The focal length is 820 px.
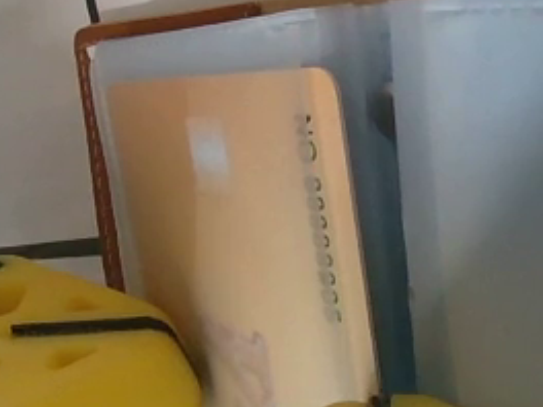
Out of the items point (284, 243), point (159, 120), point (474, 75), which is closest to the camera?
point (474, 75)

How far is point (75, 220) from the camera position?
0.604 ft

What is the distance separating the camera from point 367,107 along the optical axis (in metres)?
0.091

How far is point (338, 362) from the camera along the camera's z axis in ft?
0.321

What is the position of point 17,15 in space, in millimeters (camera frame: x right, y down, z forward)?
(-56, -42, 185)

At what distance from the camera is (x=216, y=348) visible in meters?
0.123

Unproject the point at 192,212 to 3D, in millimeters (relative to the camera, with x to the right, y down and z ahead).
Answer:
(-11, 1, 120)

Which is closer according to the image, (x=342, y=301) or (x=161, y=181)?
(x=342, y=301)

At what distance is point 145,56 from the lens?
12.5 centimetres

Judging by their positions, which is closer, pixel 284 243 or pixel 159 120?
pixel 284 243

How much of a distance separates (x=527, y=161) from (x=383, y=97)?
21 mm

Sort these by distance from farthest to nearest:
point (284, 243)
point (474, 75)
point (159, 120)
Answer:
point (159, 120) > point (284, 243) > point (474, 75)

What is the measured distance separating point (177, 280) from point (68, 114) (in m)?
0.061

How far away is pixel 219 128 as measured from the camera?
10.9 cm

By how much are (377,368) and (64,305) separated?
0.055 metres

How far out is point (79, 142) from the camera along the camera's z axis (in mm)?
173

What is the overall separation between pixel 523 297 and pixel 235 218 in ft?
0.144

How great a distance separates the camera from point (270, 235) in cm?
10.4

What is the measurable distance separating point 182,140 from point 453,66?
50 mm

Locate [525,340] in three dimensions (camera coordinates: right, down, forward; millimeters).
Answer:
(25, 14, 79)

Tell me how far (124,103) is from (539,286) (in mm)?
78

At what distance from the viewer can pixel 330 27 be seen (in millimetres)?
91

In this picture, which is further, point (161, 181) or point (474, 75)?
point (161, 181)
